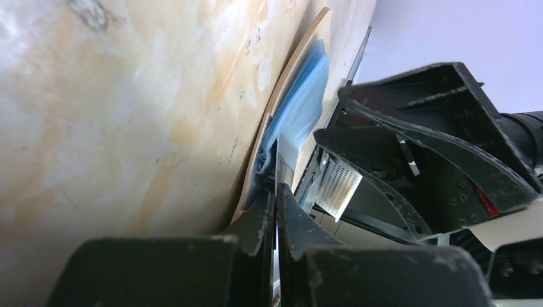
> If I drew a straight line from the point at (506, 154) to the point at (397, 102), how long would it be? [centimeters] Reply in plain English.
The distance is about 6.8 cm.
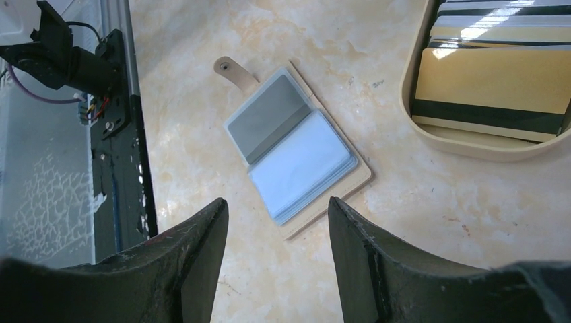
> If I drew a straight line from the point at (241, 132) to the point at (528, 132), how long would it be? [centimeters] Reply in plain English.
The distance is about 24.3 cm.
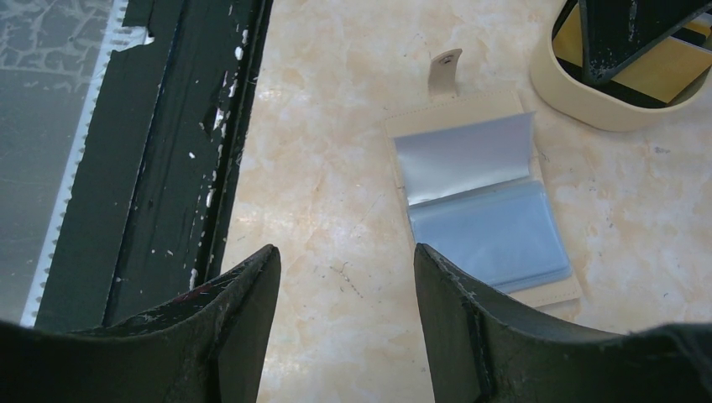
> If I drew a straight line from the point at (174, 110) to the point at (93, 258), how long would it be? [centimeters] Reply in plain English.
The distance is about 13.1 cm.
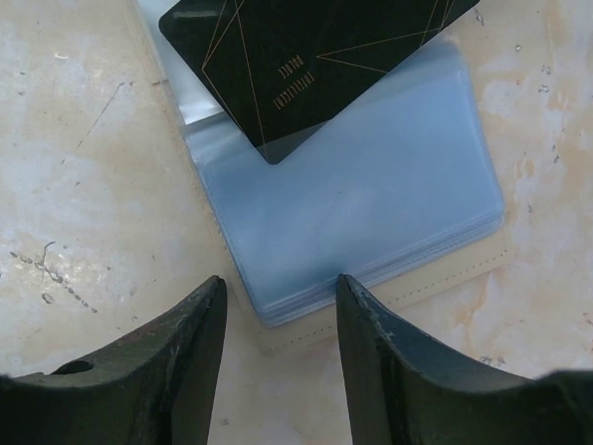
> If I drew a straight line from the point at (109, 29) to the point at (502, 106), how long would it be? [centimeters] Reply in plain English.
The distance is about 13.9 cm.
